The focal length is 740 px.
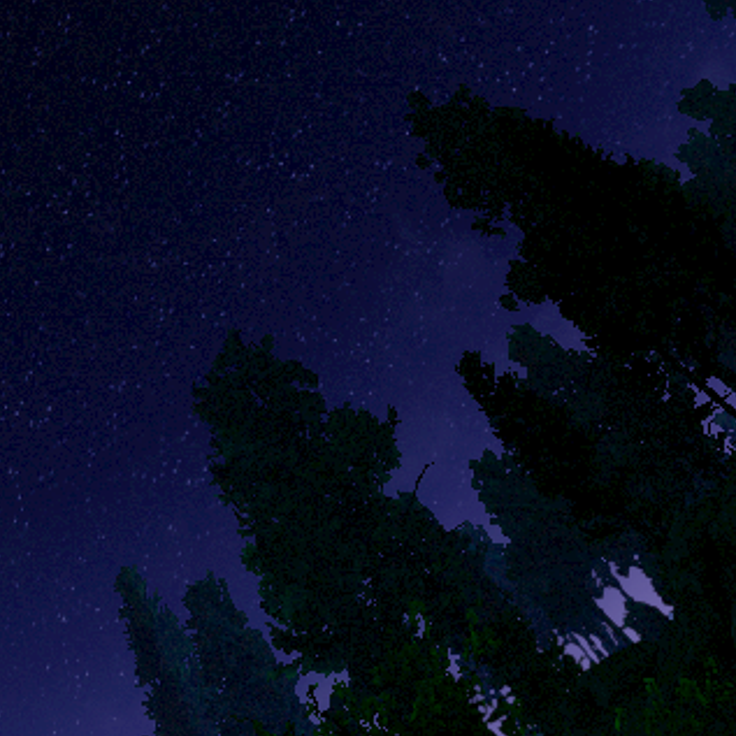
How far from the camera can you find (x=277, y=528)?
75.0 metres

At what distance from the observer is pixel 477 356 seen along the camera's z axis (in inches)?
1866

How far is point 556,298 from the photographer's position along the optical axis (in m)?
44.1

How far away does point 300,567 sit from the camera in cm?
8436

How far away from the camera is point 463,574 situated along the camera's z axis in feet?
241
